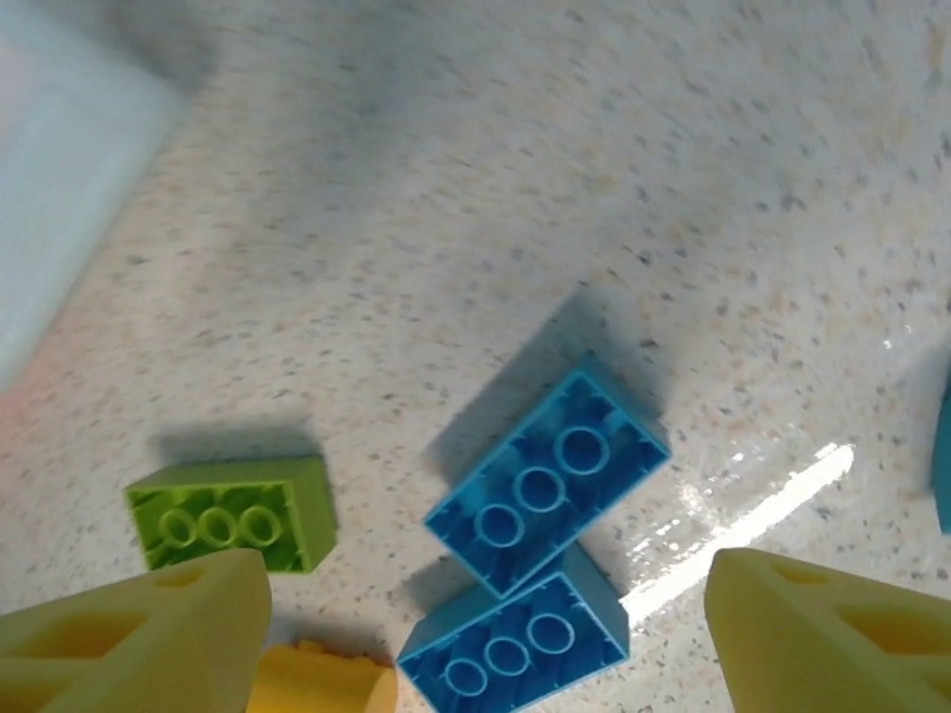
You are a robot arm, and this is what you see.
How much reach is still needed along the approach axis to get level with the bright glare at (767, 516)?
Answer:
I'd say 0.058 meters.
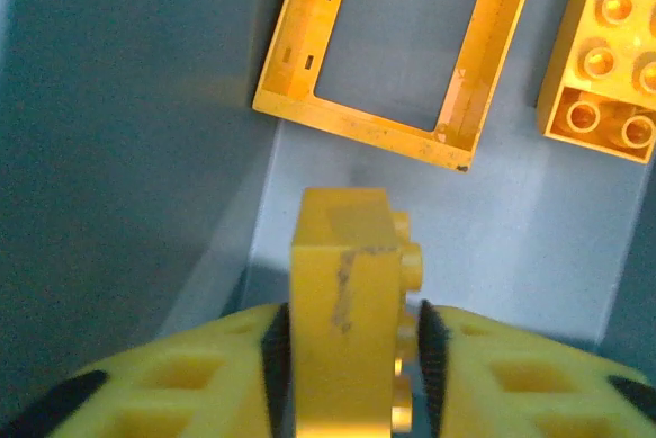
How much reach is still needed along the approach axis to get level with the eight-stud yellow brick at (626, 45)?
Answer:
I'd say 0.065 meters.
